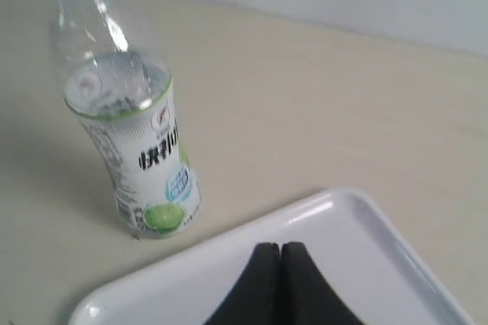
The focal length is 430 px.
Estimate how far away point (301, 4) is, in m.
0.573
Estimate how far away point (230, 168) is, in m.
0.424
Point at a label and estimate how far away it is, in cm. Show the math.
Location: (154, 183)
Endpoints: (111, 180), (185, 152)
Size in pixels = sqrt((185 - 111)^2 + (180 - 152)^2) = 79 px
True size ≈ 5.8 cm
Distance from the camera = focal length * true size / size in pixels = 430 * 5.8 / 79 = 31.6 cm
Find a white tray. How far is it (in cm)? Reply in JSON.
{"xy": [141, 315], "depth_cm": 32.4}
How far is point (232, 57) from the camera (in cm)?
55.4
